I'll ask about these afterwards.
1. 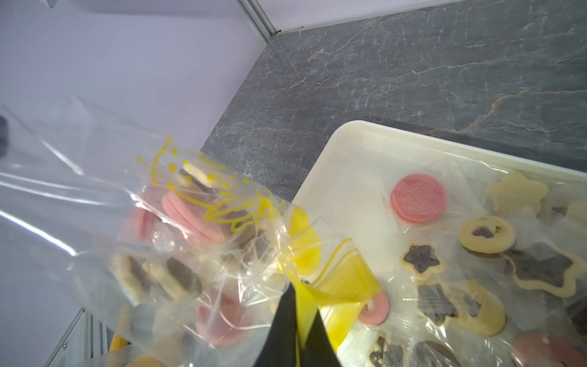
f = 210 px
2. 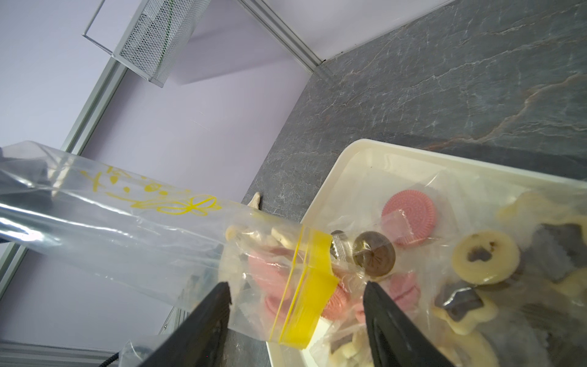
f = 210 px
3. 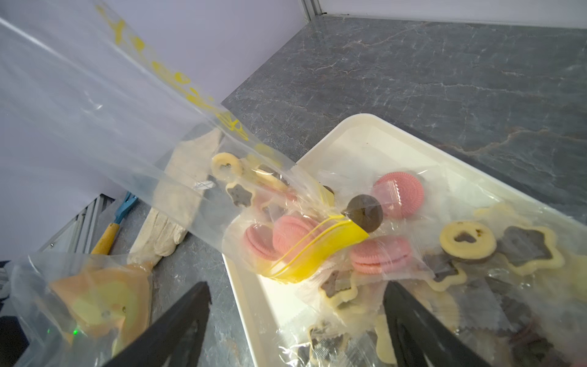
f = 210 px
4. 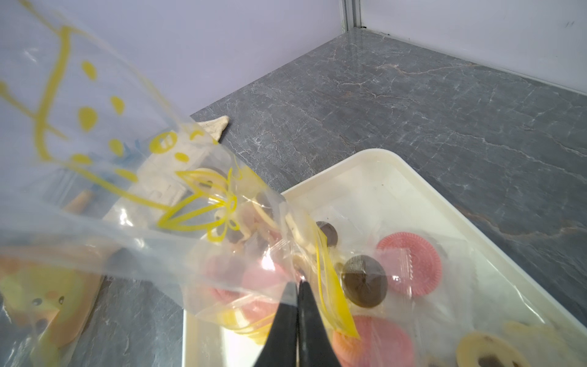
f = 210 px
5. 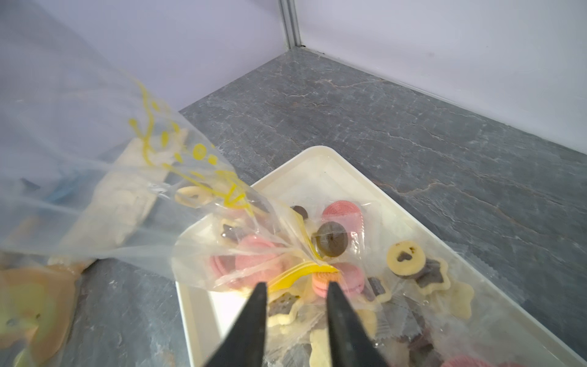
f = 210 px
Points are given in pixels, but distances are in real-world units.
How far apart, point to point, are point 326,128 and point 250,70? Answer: ~13.8 inches
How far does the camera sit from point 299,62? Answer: ~20.2 inches
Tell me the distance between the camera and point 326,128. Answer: ~13.4 inches
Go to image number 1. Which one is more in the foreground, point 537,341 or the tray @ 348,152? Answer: point 537,341
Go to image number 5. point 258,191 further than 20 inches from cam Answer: no
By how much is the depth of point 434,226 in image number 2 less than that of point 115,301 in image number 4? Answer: 3.2 inches
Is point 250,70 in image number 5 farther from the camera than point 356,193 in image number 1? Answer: yes
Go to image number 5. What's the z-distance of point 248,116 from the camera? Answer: ~16.4 inches
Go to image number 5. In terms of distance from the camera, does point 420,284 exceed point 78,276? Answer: no
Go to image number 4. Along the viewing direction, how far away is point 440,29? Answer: ~13.0 inches
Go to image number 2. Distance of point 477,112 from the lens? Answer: ~6.7 inches
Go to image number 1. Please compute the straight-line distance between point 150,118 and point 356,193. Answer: ~18.1 inches
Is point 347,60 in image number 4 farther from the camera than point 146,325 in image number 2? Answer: no
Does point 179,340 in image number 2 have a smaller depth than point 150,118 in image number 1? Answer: yes
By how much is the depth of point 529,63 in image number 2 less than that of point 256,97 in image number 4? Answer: 10.9 inches
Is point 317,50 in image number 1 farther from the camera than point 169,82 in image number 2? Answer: no
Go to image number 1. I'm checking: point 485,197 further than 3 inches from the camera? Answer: yes
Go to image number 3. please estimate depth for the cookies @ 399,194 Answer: ~7.4 inches
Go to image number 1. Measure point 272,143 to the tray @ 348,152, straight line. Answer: ~5.9 inches
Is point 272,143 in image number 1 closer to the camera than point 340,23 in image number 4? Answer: yes
